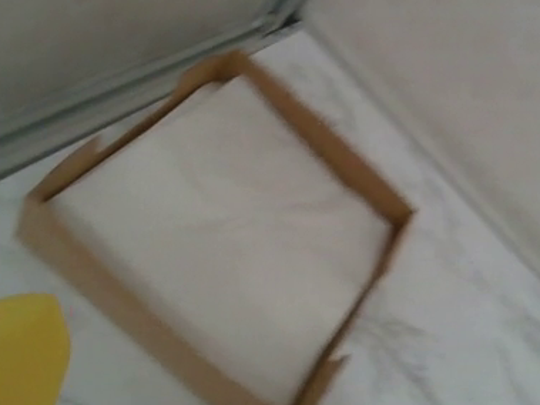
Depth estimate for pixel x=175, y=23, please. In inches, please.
I'd say 19.6 inches.
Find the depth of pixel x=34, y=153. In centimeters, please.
That's 40.7 centimeters.
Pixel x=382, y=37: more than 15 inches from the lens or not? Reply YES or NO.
YES.
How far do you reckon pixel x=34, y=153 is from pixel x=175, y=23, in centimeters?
Estimated: 17.2 centimeters.
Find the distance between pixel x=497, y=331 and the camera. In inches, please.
It's 20.1 inches away.
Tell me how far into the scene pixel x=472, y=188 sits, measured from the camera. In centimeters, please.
It's about 59.6 centimeters away.
